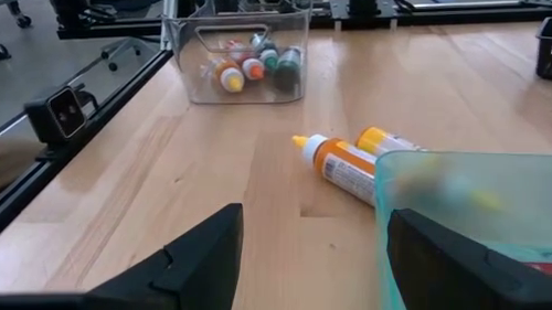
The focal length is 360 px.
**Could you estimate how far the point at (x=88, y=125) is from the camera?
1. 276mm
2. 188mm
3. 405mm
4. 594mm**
3.

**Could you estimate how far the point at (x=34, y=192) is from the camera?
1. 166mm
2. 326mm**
2.

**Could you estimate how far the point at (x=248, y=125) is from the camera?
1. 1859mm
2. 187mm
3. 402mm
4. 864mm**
3.

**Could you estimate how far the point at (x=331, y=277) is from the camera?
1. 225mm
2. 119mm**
1.

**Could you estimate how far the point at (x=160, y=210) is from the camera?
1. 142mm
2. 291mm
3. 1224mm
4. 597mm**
2.

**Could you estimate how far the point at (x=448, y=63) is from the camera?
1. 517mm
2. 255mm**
1.

